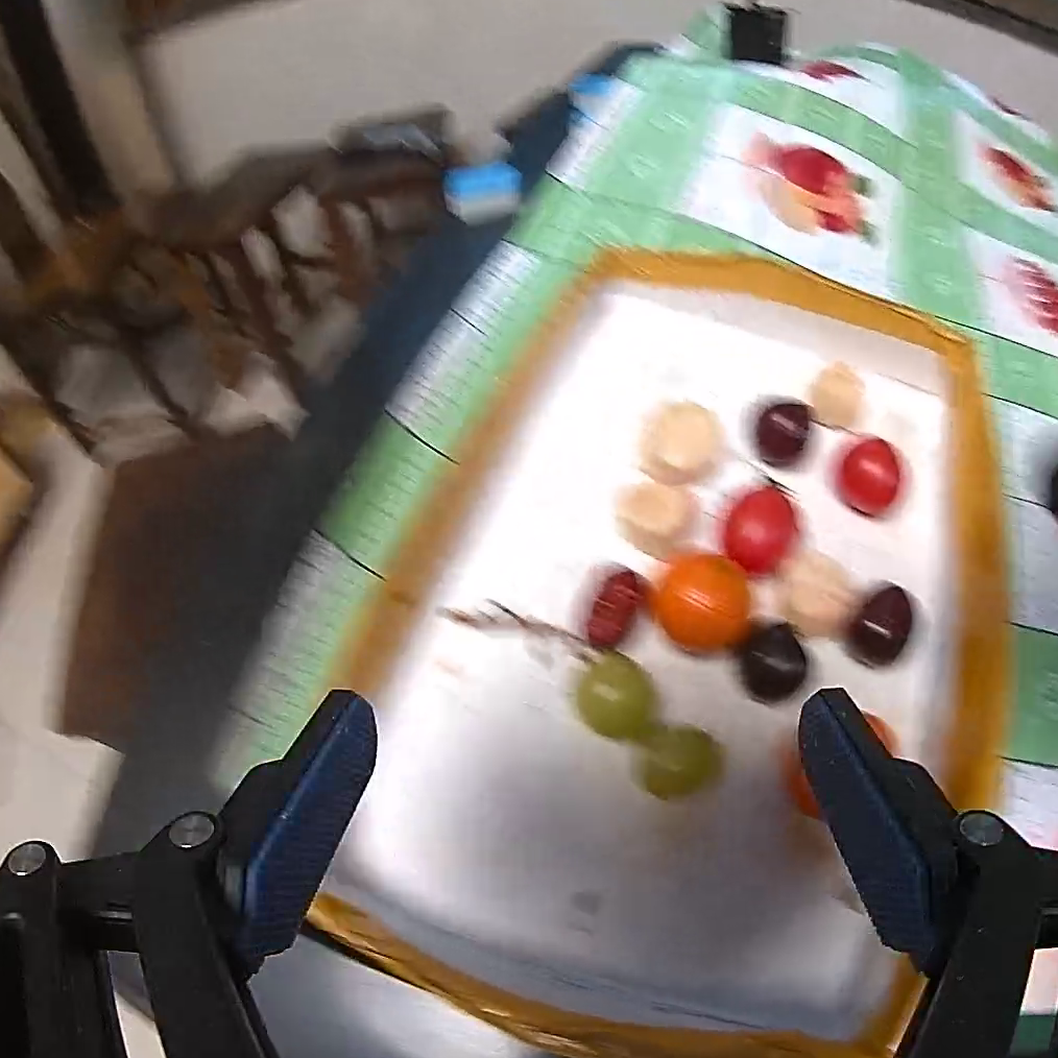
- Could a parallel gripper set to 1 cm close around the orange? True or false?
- False.
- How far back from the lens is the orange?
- 19.5 cm, roughly.
